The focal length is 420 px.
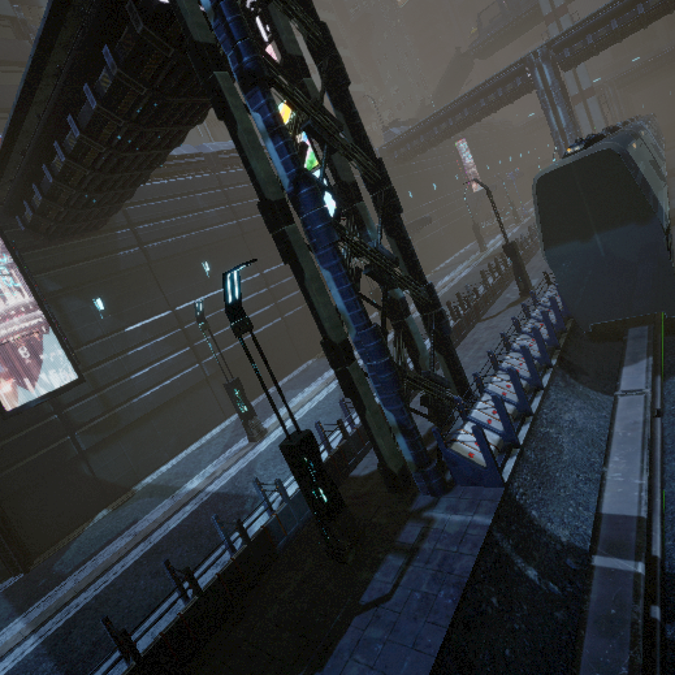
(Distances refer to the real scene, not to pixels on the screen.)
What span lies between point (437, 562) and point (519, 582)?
125cm

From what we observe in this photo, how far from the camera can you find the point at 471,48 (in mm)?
50286

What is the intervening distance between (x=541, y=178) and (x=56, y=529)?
64.5ft

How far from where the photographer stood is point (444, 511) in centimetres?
803

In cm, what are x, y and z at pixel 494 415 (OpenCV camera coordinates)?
(349, 171, 947)

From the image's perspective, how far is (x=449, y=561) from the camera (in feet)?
22.7

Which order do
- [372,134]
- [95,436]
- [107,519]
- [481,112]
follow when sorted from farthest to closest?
[372,134] → [481,112] → [95,436] → [107,519]

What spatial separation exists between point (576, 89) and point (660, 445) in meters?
51.7

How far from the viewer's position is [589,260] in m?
12.0

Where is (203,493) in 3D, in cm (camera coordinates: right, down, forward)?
(-430, 495, 1339)

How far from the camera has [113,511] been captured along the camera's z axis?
15.2 m

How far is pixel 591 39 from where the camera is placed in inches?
1034

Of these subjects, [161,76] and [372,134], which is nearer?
[161,76]

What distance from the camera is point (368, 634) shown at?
6.29 m

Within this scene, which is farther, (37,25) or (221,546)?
(37,25)

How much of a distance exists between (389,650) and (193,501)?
9042 millimetres

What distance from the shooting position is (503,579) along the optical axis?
22.1ft

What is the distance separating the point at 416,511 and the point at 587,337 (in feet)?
29.4

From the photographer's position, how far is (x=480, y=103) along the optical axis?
31.2 metres

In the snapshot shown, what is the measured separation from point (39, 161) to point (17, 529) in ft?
39.7

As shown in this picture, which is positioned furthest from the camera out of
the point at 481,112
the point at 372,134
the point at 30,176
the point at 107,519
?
the point at 372,134

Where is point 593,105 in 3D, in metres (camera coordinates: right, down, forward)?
(28.19, -25.64, 45.72)

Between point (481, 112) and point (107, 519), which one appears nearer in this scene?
point (107, 519)
